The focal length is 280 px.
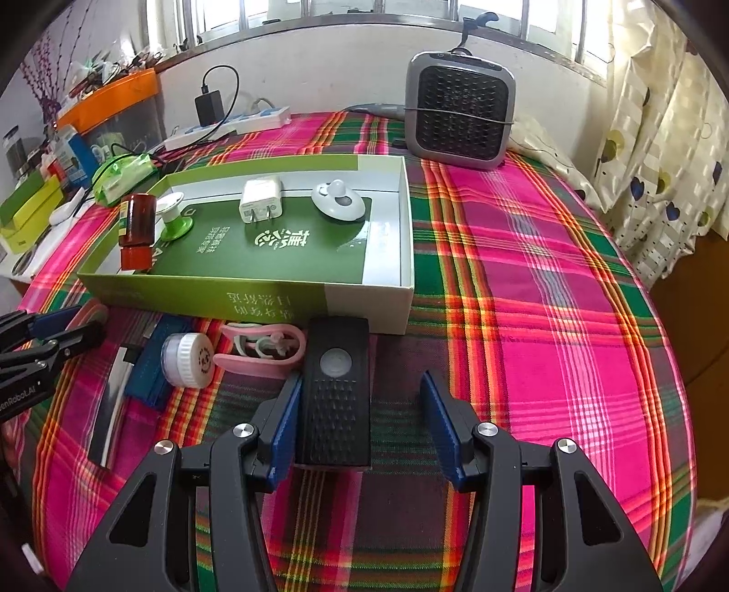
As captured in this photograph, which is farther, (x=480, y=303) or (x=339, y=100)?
(x=339, y=100)

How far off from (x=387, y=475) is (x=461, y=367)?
0.205 feet

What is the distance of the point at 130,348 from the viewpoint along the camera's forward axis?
12.3 centimetres

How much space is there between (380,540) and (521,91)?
25.63 inches

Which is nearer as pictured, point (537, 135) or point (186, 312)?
point (186, 312)

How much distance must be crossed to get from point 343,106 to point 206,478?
0.591 meters

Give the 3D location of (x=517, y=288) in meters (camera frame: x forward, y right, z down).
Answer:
(0.162, 0.100, -0.011)

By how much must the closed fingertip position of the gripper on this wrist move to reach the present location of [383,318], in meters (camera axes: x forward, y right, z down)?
(0.001, 0.009, -0.031)

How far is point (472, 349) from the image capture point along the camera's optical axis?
13.6 centimetres

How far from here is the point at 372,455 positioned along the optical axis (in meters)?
0.105

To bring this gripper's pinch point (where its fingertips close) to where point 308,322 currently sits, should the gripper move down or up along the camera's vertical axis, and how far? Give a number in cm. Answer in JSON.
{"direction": "up", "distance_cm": 2.9}

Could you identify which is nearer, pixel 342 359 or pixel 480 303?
pixel 342 359

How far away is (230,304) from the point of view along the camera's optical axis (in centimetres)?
13.1

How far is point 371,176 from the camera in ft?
0.710

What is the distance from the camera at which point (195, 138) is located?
1.240 feet

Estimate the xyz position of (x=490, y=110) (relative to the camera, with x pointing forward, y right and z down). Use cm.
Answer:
(21.2, 12.9, -19.8)

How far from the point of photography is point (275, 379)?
126 millimetres

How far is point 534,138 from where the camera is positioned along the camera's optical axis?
1.085 feet

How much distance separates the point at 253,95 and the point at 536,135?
1.822 feet

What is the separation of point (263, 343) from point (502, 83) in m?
0.307

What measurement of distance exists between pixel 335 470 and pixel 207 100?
0.566 meters

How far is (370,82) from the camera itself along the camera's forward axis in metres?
0.407

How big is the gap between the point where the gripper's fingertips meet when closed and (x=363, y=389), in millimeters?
25

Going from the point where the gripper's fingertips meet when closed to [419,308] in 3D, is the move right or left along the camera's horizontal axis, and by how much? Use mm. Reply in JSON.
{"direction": "right", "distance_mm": 30}

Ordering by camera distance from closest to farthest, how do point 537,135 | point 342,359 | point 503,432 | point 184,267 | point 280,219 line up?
point 503,432
point 342,359
point 184,267
point 280,219
point 537,135

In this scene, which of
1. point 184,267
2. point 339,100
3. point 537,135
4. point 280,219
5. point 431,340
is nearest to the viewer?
point 431,340

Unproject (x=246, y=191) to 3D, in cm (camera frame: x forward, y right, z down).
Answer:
(19.7, -9.3, -9.1)
